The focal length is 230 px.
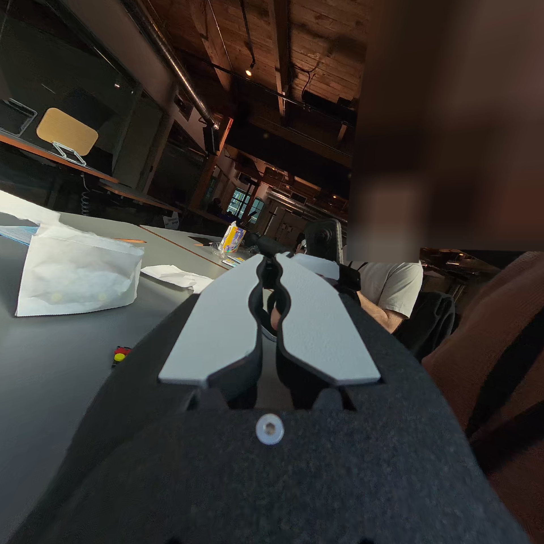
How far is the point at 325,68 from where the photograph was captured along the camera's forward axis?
11.005ft

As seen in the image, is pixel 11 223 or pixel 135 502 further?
pixel 11 223

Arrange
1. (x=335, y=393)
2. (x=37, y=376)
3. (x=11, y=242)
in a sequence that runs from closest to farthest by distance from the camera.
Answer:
(x=335, y=393)
(x=37, y=376)
(x=11, y=242)

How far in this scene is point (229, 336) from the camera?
0.250 feet

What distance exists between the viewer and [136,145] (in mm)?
4827

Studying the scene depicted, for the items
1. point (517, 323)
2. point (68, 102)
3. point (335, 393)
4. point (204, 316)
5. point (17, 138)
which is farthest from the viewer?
point (68, 102)

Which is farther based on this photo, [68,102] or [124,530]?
[68,102]

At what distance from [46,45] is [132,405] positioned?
5066 mm

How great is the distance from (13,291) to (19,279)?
0.030m

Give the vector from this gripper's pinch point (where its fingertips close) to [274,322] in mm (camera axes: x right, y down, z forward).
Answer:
(4, 66, 113)

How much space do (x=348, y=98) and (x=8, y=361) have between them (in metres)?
4.801

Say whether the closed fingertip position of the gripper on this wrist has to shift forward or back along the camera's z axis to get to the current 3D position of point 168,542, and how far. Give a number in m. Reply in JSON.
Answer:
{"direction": "back", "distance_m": 0.108}

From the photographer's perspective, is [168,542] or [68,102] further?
[68,102]

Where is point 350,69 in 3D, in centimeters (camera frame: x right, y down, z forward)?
(109.4, -281.3, 317.6)

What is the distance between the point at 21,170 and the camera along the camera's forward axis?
145.54 inches

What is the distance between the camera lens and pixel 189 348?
0.072 meters

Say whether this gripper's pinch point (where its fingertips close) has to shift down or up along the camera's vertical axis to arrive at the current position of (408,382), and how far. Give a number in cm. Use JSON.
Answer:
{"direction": "down", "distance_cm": 3.9}

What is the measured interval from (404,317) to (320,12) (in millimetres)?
3597

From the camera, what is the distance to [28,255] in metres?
0.207

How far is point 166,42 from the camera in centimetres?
328.7

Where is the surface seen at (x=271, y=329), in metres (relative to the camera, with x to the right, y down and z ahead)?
(0.000, 0.106, 0.422)

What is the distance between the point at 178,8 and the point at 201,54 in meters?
0.799

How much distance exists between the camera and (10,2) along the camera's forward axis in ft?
8.404

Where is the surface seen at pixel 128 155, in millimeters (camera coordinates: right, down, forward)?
(-2997, -2428, 4776)

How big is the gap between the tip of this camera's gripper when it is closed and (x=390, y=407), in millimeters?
102

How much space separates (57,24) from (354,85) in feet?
13.341

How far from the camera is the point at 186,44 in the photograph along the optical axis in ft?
13.903
